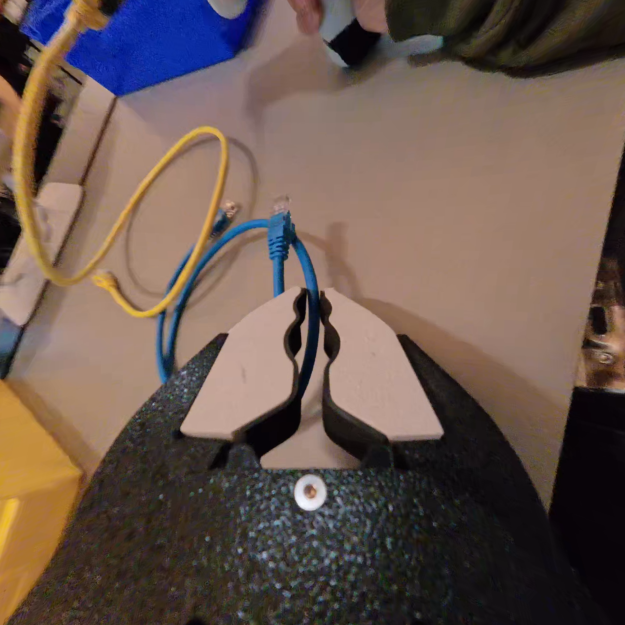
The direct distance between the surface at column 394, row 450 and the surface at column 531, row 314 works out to one hundred fourteen millimetres.
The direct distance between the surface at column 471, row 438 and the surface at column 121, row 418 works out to two hundred ninety millimetres.
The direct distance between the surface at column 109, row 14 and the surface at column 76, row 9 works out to twenty-five millimetres.
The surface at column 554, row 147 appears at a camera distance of one hundred thirty-seven millimetres.
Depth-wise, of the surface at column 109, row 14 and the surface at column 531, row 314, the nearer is the surface at column 531, row 314.
